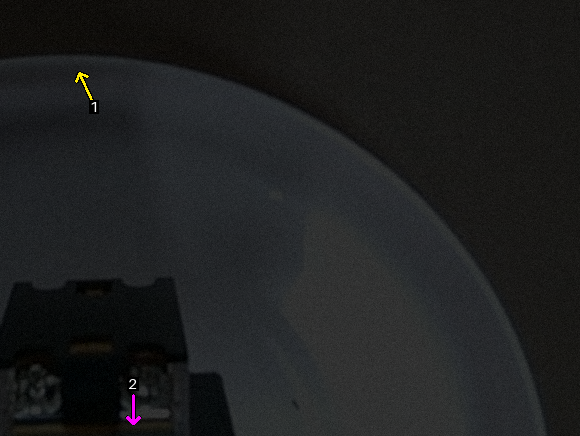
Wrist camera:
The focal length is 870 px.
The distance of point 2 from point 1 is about 6.4 cm.
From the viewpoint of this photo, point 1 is 15.4 cm away.
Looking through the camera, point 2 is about 12.4 cm away.
